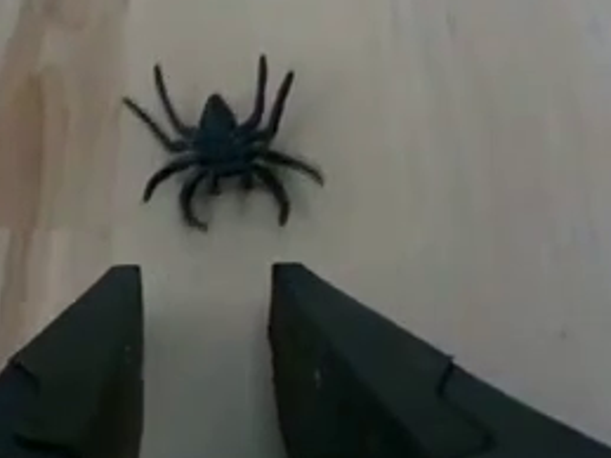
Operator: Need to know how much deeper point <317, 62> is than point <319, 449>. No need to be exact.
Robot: 5 centimeters
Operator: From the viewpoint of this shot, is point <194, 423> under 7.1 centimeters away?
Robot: no
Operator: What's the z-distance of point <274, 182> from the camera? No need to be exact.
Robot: 12 centimeters
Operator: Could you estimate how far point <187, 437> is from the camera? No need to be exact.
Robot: 10 centimeters
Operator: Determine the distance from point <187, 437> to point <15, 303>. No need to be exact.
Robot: 3 centimeters
